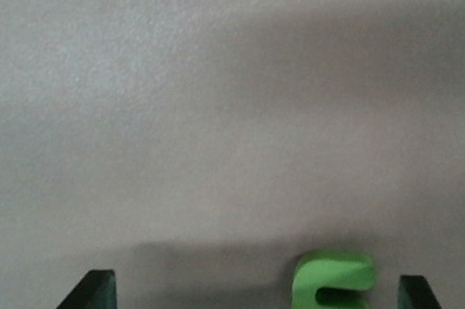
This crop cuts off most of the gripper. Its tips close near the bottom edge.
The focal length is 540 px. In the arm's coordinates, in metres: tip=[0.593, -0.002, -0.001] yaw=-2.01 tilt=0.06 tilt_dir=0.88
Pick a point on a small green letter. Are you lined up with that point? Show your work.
Small green letter: pixel (333, 294)
Where the gripper would land: (258, 298)
Gap right in the image ≈ 0.023 m
Gap up in the image ≈ 0.002 m
Image right, in the arm's axes = (cos(yaw), sin(yaw)) = (cos(-2.01), sin(-2.01)) = (-0.425, -0.905)
Image up, in the arm's axes = (-sin(yaw), cos(yaw)) = (0.905, -0.425)
Move = gap right × image right + gap up × image up = 0.023 × (-0.425, -0.905) + 0.002 × (0.905, -0.425) = (-0.008, -0.022) m
New position = tip + move = (0.593, -0.002) + (-0.008, -0.022) = (0.585, -0.024) m
Length of the move = √((-0.008)² + (-0.022)²) = 0.023 m
Lined up (within 0.02 m)? 0.023 ≥ 0.02, so no
